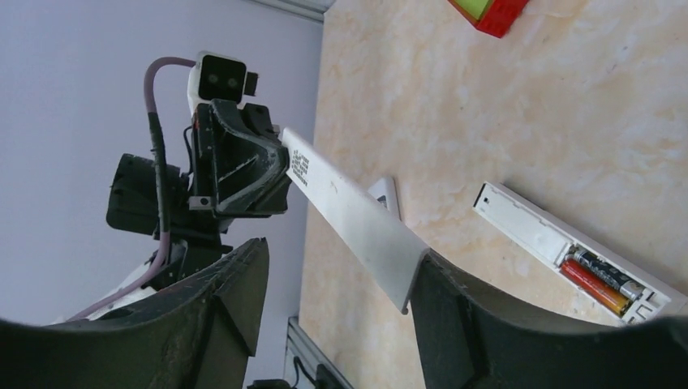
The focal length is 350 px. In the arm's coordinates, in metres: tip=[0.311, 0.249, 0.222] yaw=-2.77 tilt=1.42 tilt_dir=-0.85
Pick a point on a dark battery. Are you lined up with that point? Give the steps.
Dark battery: at (617, 279)
Spot straight below the gripper: (361, 247)
Offset right in the image ~ 0.010 m
Offset up in the image ~ -0.009 m
Image right, in the arm's axes = (cos(yaw), sin(yaw)) = (cos(-2.77), sin(-2.77)) = (-0.932, -0.363)
Image up, in the arm's axes = (-sin(yaw), cos(yaw)) = (0.363, -0.932)
Move = offset right * image right + offset up * image up = 0.010 * (-0.932, -0.363) + (-0.009) * (0.363, -0.932) = (-0.013, 0.005) m
New position = tip + move = (0.311, 0.249) + (-0.013, 0.005) = (0.298, 0.254) m
Length of the move = sqrt((-0.013)**2 + 0.005**2) = 0.014 m
Lined up (within 0.02 m)? 0.014 < 0.02, so yes
